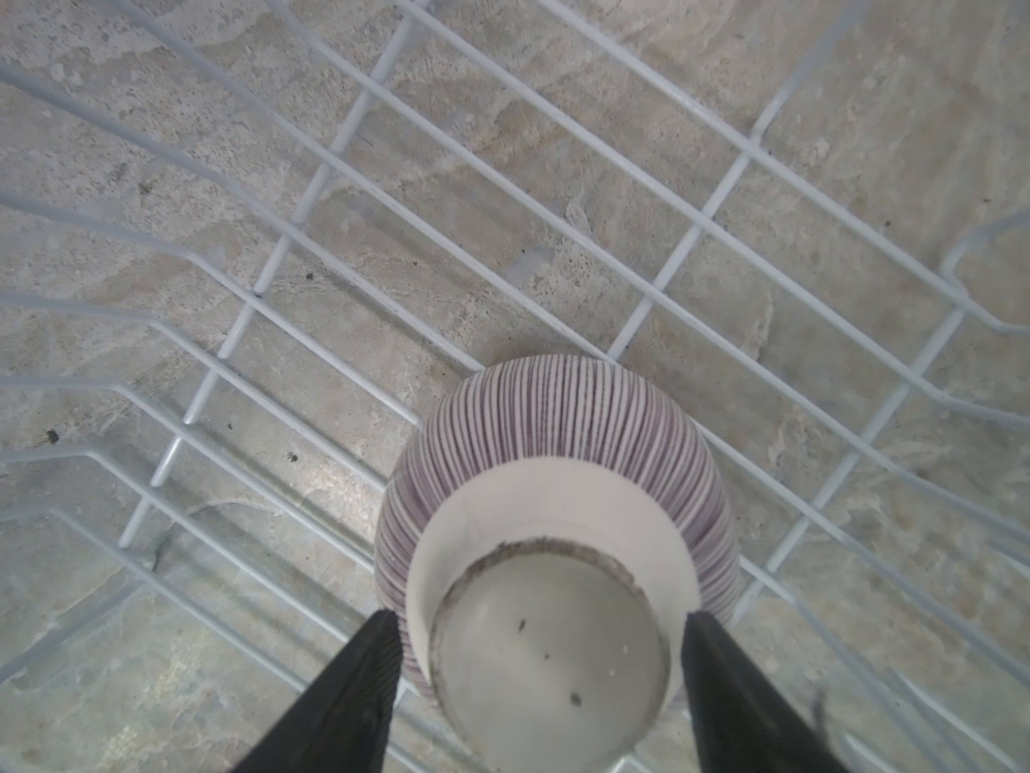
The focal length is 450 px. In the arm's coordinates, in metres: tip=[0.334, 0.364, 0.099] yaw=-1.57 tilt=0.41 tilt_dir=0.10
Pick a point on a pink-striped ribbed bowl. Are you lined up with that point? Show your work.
Pink-striped ribbed bowl: pixel (555, 542)
Spot straight below the gripper: (535, 632)
Error right in the image ≈ 0.004 m
Error up in the image ≈ 0.021 m
Image right, in the arm's axes = (cos(yaw), sin(yaw)) = (cos(-1.57), sin(-1.57)) = (0.001, -1.000)
Image up, in the arm's axes = (-sin(yaw), cos(yaw)) = (1.000, 0.001)
Move = error right * image right + error up * image up = 0.004 * (0.001, -1.000) + 0.021 * (1.000, 0.001) = (0.021, -0.004) m
Target = tip + move = (0.334, 0.364) + (0.021, -0.004) = (0.355, 0.360) m
Length of the move = sqrt(0.021^2 + (-0.004)^2) = 0.021 m
Lined up (within 0.02 m)? 0.021 >= 0.02, so no
